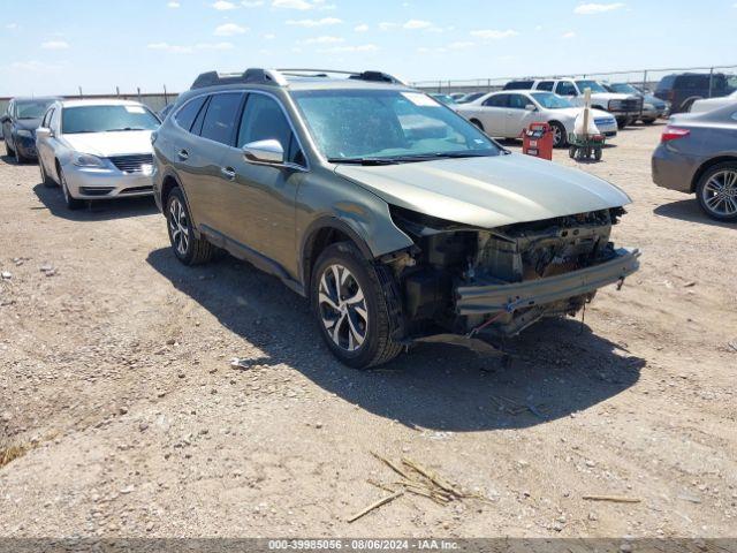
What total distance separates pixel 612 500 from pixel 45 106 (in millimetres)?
18264

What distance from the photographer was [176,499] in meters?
3.13

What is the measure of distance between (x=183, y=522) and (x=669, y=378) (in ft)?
10.3

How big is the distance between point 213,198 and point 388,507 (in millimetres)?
3612

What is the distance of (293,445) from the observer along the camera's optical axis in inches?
139

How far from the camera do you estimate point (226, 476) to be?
329 cm

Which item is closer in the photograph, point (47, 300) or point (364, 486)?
point (364, 486)

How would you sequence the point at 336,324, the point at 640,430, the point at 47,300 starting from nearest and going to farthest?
the point at 640,430
the point at 336,324
the point at 47,300

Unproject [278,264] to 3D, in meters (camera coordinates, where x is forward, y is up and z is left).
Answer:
(4.99, 0.09, 0.70)

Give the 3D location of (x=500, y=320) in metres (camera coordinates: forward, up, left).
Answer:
(3.87, -0.27, -0.79)

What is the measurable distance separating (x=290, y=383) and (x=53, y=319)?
264cm

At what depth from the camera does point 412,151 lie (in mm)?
4766

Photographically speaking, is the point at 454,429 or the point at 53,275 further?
the point at 53,275

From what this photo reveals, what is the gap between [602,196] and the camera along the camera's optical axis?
4164mm

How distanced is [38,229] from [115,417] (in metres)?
5.86

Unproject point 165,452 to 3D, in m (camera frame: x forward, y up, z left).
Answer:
(3.56, -0.97, 1.12)

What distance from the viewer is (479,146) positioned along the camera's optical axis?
203 inches

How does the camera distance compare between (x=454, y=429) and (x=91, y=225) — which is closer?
(x=454, y=429)

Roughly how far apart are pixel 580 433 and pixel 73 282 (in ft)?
17.0

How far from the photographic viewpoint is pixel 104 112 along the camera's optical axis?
11.0 metres

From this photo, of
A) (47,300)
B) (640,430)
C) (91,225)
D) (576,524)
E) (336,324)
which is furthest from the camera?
(91,225)

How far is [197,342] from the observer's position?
5023 millimetres

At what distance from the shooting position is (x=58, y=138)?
10461 mm
